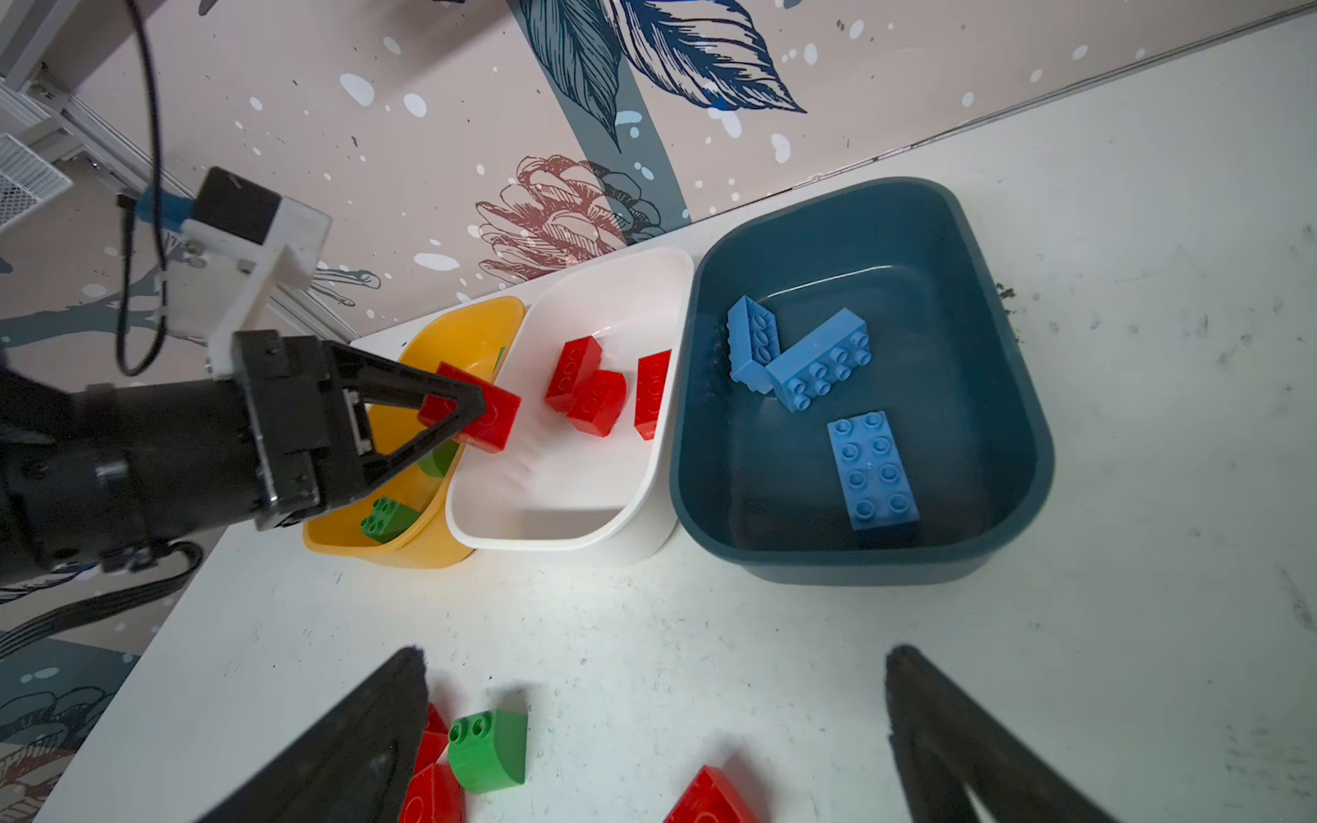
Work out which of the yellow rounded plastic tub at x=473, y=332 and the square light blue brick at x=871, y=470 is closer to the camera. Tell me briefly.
Should be the square light blue brick.
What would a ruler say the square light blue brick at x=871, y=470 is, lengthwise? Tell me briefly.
Approximately 6.1 cm.
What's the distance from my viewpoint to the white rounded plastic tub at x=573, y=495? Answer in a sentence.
It's roughly 35.5 cm from the lens.
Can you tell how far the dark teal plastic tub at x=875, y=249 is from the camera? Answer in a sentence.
It's about 33.4 cm away.
